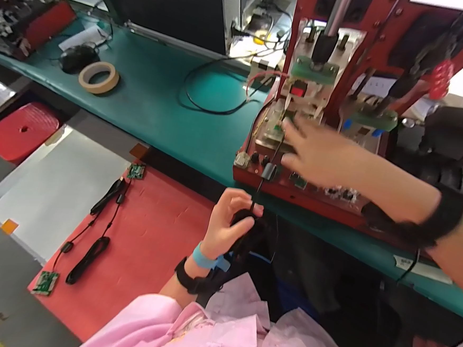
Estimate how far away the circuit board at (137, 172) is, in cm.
70.9
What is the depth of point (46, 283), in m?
0.57
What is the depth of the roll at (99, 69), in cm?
56.3
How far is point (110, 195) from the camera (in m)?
0.66
